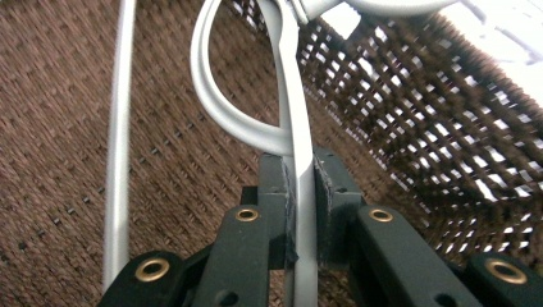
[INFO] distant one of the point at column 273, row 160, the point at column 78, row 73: The point at column 78, row 73
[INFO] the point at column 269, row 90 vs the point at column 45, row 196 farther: The point at column 269, row 90
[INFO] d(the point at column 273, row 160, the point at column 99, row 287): 15.1 cm
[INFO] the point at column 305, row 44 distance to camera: 21.6 cm
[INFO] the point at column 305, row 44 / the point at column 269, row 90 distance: 4.8 cm
